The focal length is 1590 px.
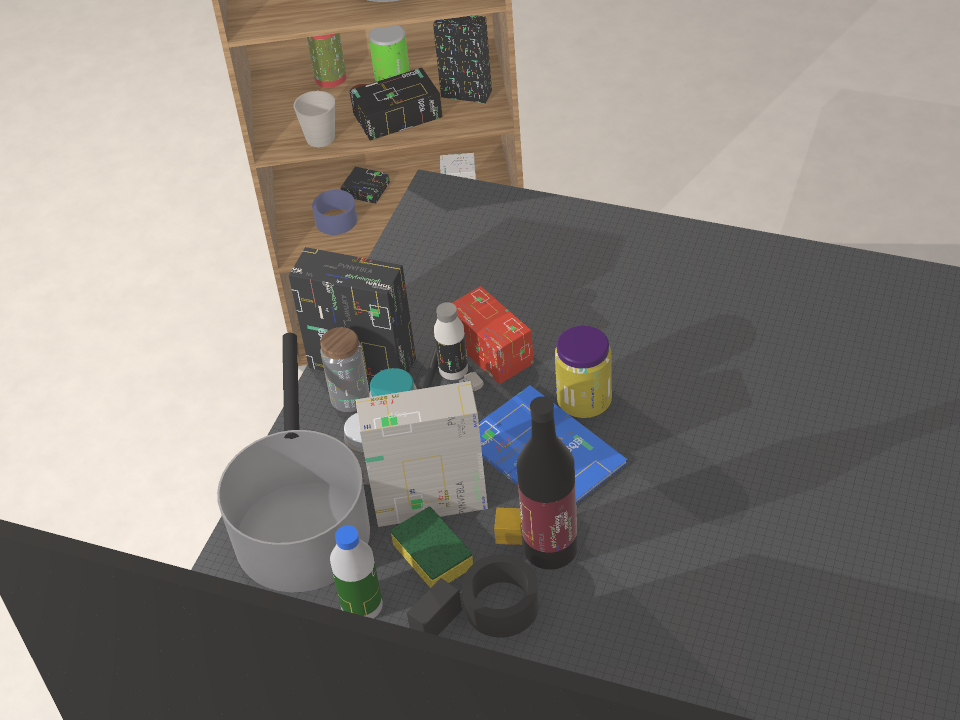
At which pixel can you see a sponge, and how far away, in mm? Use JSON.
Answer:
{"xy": [431, 547], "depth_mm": 2190}

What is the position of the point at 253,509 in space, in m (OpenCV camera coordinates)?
(-0.327, 0.216, 2.295)

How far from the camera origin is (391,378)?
229.6 cm

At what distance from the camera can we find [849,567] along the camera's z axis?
216.1cm

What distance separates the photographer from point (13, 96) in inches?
169.24

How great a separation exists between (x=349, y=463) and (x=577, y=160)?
188.3cm

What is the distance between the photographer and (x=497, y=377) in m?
2.424

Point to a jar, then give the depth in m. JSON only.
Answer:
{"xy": [344, 368], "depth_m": 2.337}

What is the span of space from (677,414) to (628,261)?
13.31 inches

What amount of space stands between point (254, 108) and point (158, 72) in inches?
47.30

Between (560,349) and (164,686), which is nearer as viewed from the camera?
(164,686)

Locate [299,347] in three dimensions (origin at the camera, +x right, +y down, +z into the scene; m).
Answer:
(-0.405, -0.028, 3.566)

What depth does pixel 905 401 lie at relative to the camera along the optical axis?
235.4 centimetres

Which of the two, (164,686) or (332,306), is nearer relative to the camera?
(164,686)

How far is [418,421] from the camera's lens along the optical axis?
2.114 meters

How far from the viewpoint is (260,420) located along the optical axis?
3440 mm

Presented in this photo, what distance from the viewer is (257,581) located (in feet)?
7.244

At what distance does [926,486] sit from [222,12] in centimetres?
150.8

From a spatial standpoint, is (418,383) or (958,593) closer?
(958,593)
